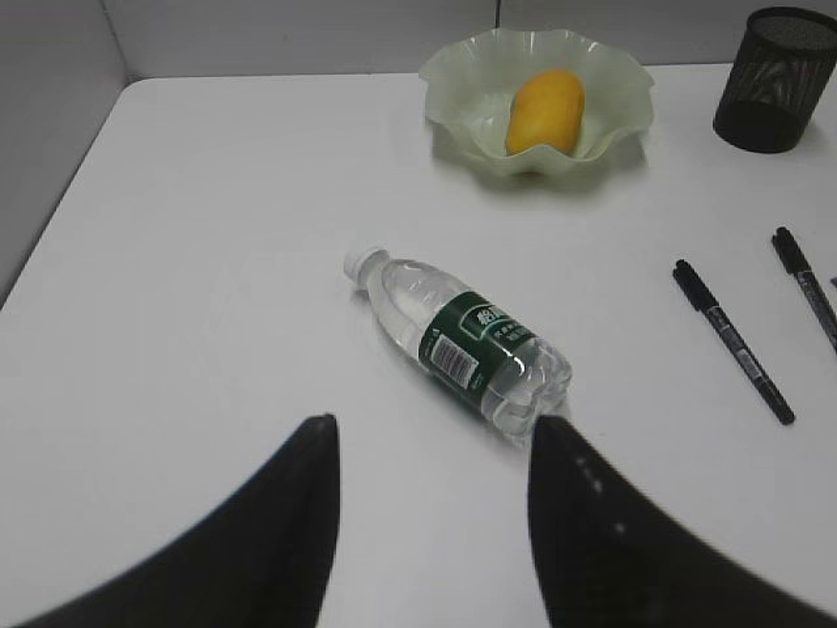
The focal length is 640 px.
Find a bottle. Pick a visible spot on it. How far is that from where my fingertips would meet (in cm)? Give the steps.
Where the fingertips would meet: at (433, 481), depth ≈ 12.0 cm
Bottle: at (458, 338), depth ≈ 38.3 cm
Ahead = object depth - fingertip depth = 38.3 - 12.0 = 26.3 cm
Right of the fingertips ≈ 2.1 cm
Down from the fingertips ≈ -0.8 cm
Total distance = √(ahead² + right² + down²) = √(26.3² + 2.1² + (-0.8)²) = 26.4 cm
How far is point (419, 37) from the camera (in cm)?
67.2
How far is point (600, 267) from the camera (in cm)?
49.3
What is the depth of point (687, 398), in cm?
41.2
